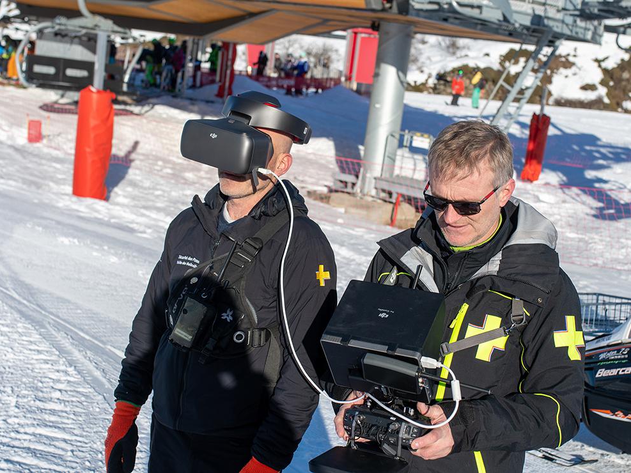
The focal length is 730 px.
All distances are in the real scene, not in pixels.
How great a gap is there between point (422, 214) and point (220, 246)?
29.8 inches

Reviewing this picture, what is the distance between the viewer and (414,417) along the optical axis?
6.49 feet

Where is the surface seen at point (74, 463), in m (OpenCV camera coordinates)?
(-1.30, 1.23, 3.98)

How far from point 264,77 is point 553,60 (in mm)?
23551

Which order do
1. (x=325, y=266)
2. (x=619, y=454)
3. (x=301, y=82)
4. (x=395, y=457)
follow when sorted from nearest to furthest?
(x=395, y=457)
(x=325, y=266)
(x=619, y=454)
(x=301, y=82)

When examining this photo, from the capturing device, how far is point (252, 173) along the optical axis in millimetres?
2603

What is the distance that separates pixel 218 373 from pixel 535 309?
1.14 meters

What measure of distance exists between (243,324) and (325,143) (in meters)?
18.3

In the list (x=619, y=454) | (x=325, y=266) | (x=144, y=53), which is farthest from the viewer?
(x=144, y=53)

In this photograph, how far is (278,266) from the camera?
104 inches

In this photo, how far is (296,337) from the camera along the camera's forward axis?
2583 millimetres

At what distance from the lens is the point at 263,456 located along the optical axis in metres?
2.50

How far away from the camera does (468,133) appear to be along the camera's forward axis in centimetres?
224

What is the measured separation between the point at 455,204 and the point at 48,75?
488 inches

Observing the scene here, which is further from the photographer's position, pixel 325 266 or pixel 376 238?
pixel 376 238

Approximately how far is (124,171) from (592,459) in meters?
11.4

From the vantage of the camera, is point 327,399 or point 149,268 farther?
point 149,268

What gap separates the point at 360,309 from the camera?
204cm

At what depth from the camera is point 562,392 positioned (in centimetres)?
210

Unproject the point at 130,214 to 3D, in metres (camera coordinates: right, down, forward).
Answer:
(-2.79, -0.33, 11.06)

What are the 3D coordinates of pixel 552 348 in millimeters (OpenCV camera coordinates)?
(686, 325, 2126)

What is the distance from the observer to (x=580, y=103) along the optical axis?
1606 inches

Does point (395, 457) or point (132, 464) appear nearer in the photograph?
point (395, 457)
